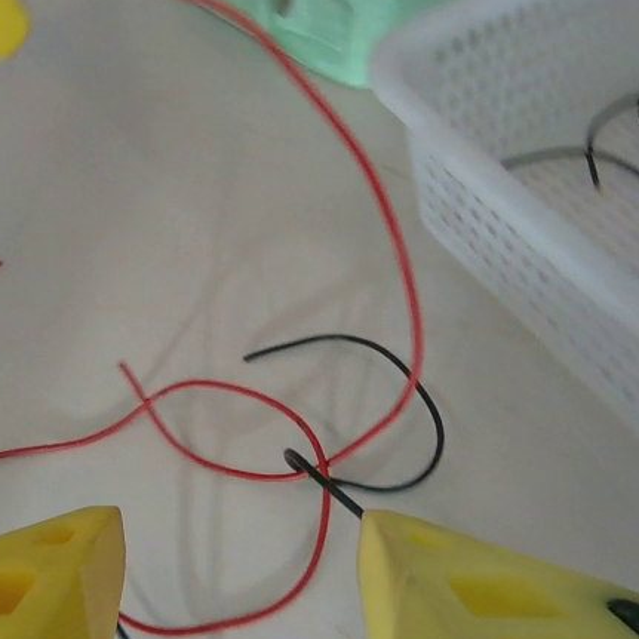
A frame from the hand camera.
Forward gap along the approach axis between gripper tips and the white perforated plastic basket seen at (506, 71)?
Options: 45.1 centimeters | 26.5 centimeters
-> 26.5 centimeters
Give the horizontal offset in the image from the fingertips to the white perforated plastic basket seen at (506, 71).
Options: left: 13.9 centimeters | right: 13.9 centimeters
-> right: 13.9 centimeters
